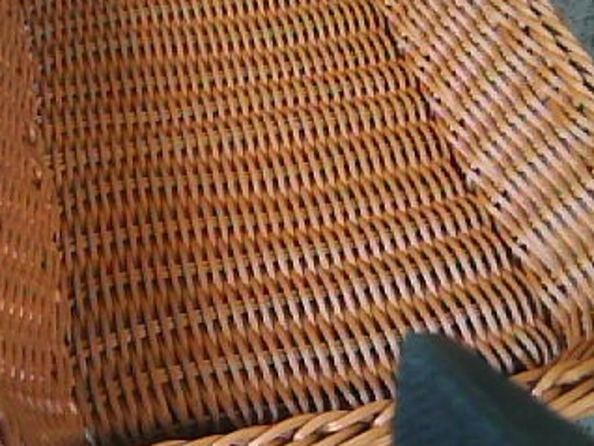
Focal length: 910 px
Of the point at (135, 185) and the point at (6, 325), the more remote from the camera is the point at (135, 185).
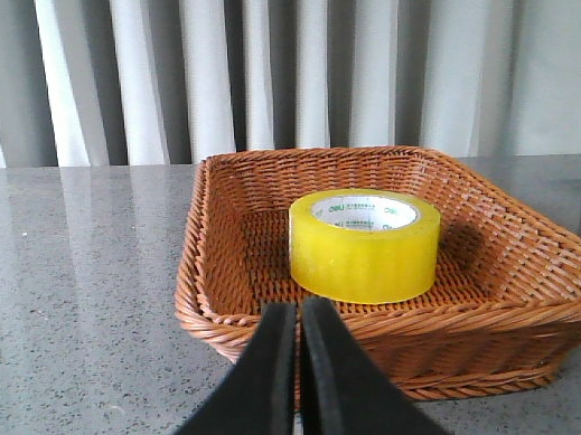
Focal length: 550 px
Of the point at (44, 206) and the point at (66, 383), the more remote from the camera is the point at (44, 206).
